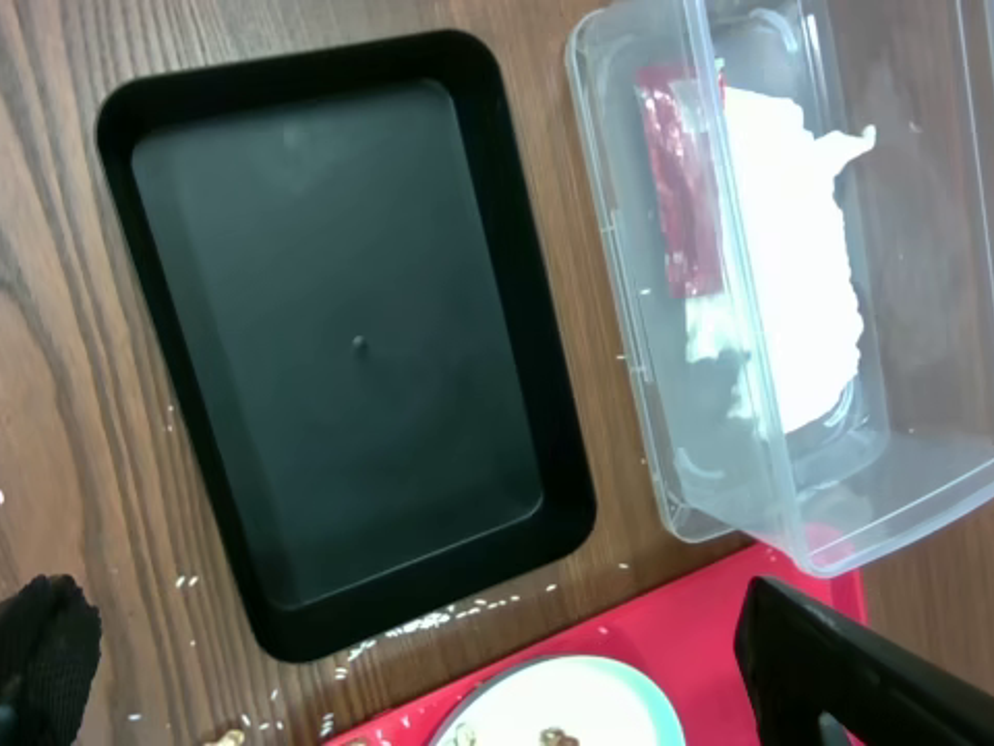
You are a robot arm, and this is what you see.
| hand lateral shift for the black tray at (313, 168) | 2.1 inches left |
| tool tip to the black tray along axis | 11.1 inches |
